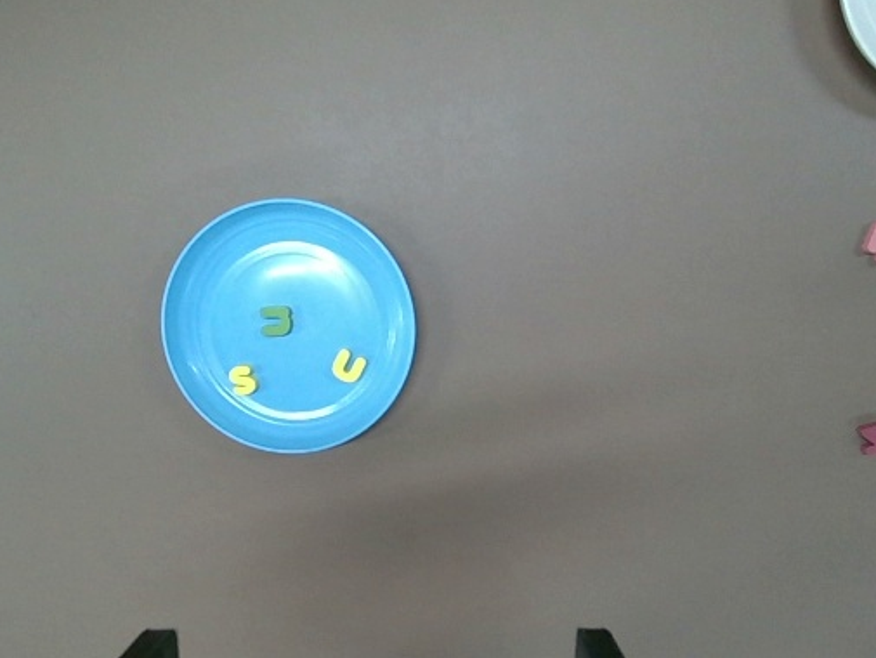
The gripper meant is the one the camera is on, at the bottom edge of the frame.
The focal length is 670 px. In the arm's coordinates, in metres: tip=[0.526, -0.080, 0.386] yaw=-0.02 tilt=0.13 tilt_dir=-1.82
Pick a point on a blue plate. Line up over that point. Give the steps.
Blue plate: pixel (287, 304)
Spot straight below the gripper: (423, 364)
Offset right in the image ≈ -0.108 m
Offset up in the image ≈ 0.051 m
Image right, in the arm's axes = (cos(yaw), sin(yaw)) = (cos(-0.02), sin(-0.02)) = (1.000, -0.020)
Image up, in the arm's axes = (-sin(yaw), cos(yaw)) = (0.020, 1.000)
Move = offset right * image right + offset up * image up = -0.108 * (1.000, -0.020) + 0.051 * (0.020, 1.000) = (-0.107, 0.053) m
Goal = tip + move = (0.526, -0.080) + (-0.107, 0.053) = (0.419, -0.027) m
Distance to move = sqrt((-0.107)^2 + 0.053^2) = 0.119 m
Lined up before moving (within 0.02 m)? 0.119 >= 0.02, so no
